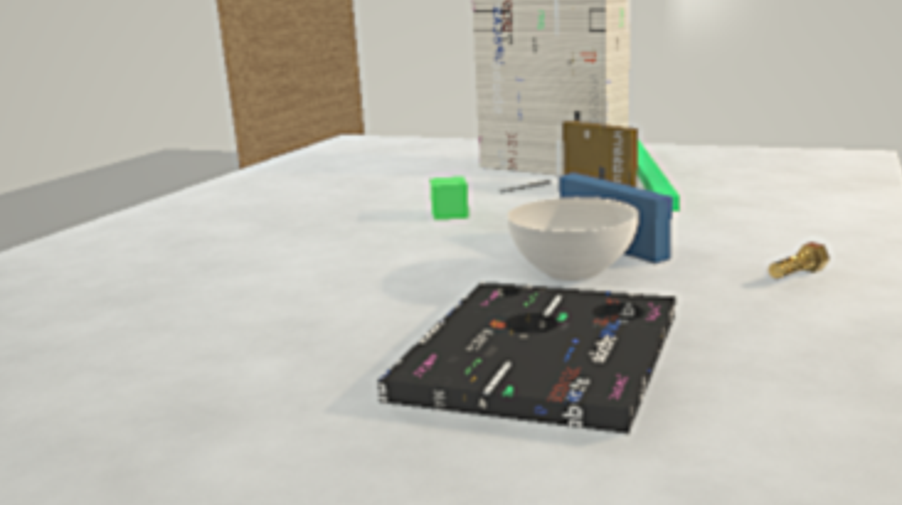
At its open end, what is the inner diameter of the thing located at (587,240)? about 8.9cm
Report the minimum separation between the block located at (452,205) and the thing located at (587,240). about 13.0cm
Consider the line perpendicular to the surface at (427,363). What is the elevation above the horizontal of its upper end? about 90 deg
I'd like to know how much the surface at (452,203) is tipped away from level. about 90 deg
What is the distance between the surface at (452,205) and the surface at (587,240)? about 22.4cm
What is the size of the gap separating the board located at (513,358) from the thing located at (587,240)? about 3.0cm
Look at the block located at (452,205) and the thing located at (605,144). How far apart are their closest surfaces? about 12.8cm
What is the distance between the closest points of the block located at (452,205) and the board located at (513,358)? about 20.8cm
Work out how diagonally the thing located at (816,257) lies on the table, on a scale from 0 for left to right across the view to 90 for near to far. about 34 deg
